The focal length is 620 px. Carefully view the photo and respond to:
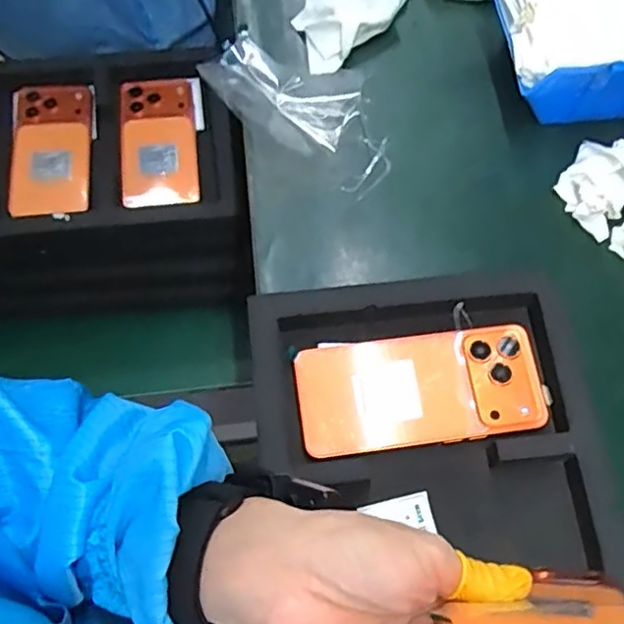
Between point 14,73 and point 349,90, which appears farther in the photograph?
point 14,73

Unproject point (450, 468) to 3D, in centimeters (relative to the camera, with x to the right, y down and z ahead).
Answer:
(9.2, 10.4, 39.2)

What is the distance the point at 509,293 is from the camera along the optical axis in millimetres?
429

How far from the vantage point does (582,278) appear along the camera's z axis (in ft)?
1.510

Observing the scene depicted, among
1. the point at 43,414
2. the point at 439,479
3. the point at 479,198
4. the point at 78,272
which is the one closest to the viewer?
the point at 43,414

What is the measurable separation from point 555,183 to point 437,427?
234 mm

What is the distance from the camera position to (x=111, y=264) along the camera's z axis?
0.658 meters

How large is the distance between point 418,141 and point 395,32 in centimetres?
11.8

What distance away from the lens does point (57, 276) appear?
65.6cm

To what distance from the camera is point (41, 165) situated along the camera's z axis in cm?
65.2

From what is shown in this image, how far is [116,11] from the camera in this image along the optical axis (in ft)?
2.657

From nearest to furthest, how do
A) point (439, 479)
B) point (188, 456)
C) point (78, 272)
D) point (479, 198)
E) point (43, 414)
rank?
point (188, 456) < point (43, 414) < point (439, 479) < point (479, 198) < point (78, 272)

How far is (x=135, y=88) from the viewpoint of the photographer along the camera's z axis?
696 millimetres

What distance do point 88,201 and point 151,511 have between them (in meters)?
0.468

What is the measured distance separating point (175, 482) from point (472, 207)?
0.349 m

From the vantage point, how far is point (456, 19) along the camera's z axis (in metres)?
0.589

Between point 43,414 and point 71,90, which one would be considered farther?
point 71,90

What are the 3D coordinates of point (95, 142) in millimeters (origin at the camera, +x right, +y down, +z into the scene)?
(-225, -171, 688)

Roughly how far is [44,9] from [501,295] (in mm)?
717

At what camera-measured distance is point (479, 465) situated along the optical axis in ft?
1.287

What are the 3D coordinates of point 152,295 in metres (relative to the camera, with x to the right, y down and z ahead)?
(-0.175, -0.013, 0.703)

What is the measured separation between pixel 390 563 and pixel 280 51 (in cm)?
46.2

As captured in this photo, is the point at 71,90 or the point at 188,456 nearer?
the point at 188,456
